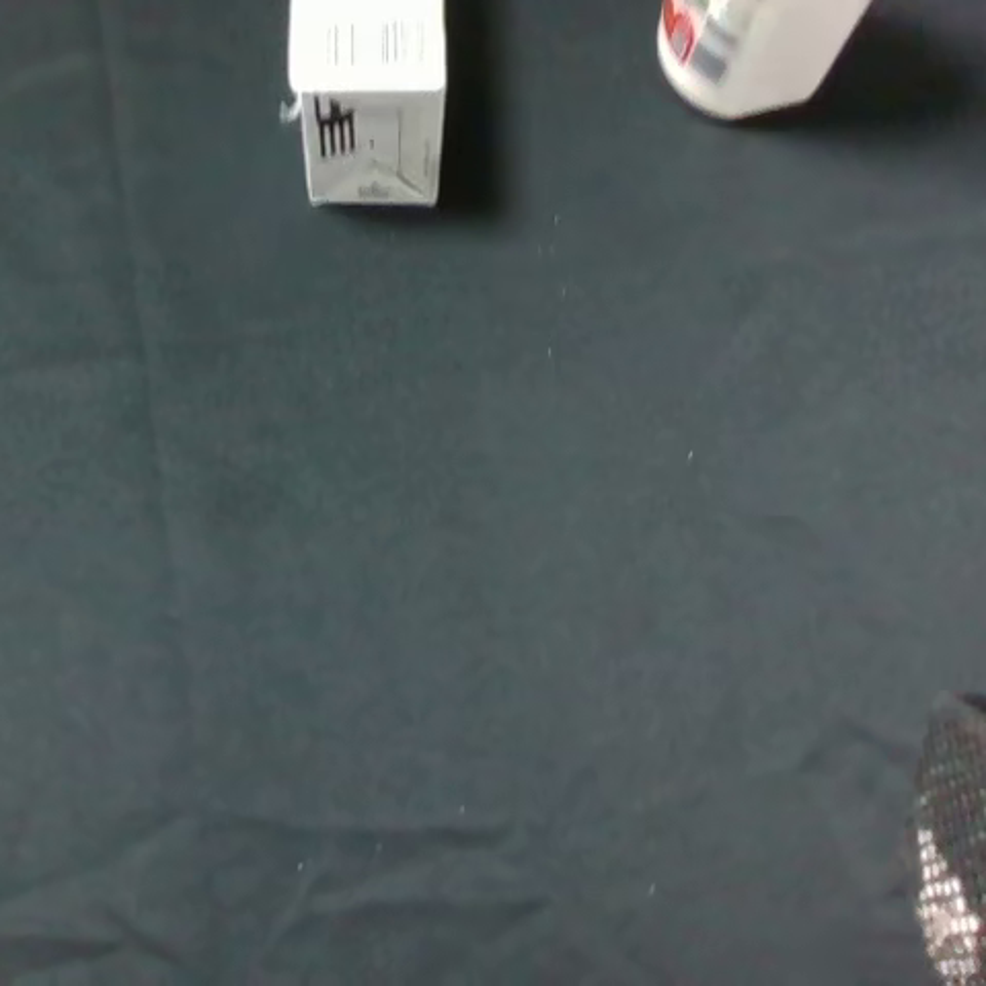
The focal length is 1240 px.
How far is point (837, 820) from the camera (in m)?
0.344
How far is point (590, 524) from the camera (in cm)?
37.0
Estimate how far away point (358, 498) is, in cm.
37.2
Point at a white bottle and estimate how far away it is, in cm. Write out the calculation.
Location: (742, 60)
Edge pixels: (660, 59), (837, 59)
Apparent span = 837 - 660 = 177 px
Real span ≈ 5.4 cm
Distance = focal length * real span / apparent span = 1240 * 5.4 / 177 = 37.8 cm
